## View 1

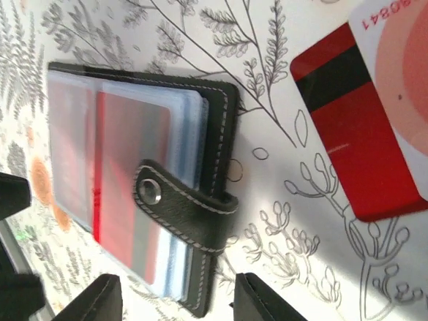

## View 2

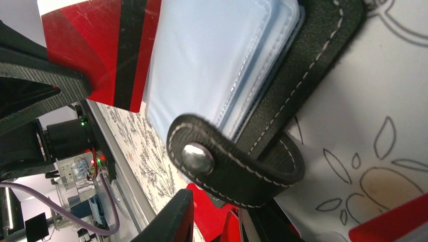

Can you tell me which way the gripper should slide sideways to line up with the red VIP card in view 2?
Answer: left
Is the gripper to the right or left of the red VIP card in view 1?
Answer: left
